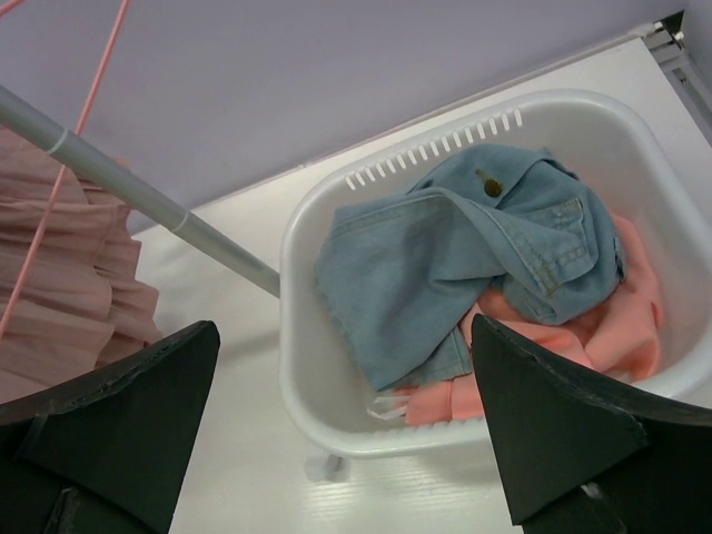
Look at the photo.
### Which is closer, the denim garment at [408, 258] or the coral-orange garment at [614, 338], to the gripper fingertips? Tell me briefly.
The denim garment is nearest.

